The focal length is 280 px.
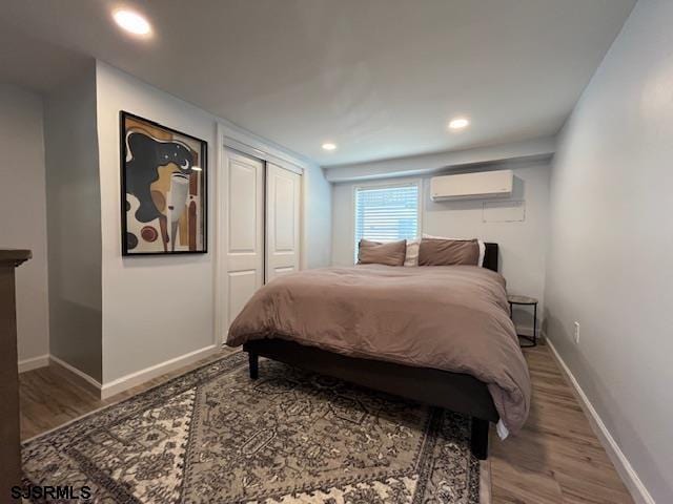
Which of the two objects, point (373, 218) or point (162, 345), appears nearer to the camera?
point (162, 345)

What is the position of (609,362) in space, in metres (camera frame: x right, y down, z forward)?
(1.41, 0.57, 1.45)

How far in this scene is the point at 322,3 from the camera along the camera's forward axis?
136 cm

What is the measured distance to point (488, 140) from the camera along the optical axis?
3094 mm

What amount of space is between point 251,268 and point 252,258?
0.35 feet

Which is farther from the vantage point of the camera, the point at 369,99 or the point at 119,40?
the point at 369,99

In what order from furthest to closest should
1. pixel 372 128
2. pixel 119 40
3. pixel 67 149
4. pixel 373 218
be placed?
pixel 373 218, pixel 372 128, pixel 67 149, pixel 119 40

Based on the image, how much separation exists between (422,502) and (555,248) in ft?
8.66

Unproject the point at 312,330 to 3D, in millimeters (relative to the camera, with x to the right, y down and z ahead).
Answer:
(-147, 487, 1752)

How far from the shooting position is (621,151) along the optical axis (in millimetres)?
1415

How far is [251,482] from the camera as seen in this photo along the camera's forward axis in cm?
120

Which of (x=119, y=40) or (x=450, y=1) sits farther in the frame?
(x=119, y=40)

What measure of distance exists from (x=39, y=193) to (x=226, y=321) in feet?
6.13

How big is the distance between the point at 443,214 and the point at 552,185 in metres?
1.19

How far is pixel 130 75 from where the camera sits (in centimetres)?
199

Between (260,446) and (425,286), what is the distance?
4.06 feet

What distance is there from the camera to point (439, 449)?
1411mm

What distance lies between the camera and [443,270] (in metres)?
2.70

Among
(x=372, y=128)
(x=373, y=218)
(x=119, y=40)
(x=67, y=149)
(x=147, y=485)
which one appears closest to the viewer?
(x=147, y=485)

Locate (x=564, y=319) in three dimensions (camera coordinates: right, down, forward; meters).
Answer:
(1.90, 0.57, 2.36)

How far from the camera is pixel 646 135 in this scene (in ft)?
3.94

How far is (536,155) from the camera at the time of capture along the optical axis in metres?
3.08

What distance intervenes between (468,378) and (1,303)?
173 cm
